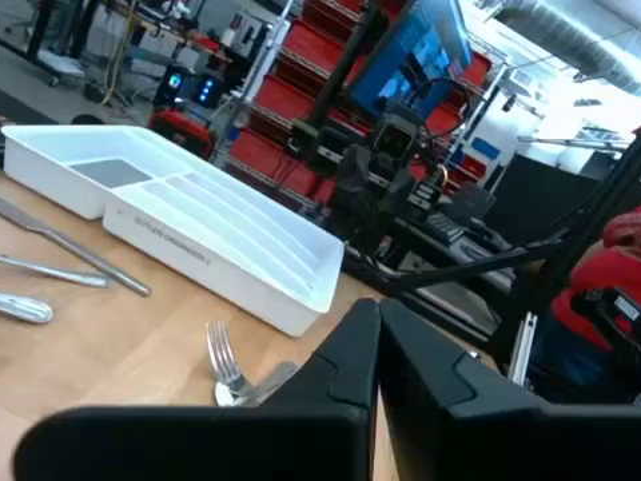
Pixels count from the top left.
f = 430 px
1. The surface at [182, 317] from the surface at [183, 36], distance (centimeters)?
380.4 cm
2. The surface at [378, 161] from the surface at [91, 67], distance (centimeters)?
406.2 cm
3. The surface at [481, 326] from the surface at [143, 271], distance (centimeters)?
60.4 cm
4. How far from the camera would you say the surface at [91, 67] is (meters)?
3.814 m
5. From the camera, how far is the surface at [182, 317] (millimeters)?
390 mm
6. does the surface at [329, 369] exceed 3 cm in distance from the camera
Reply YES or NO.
YES
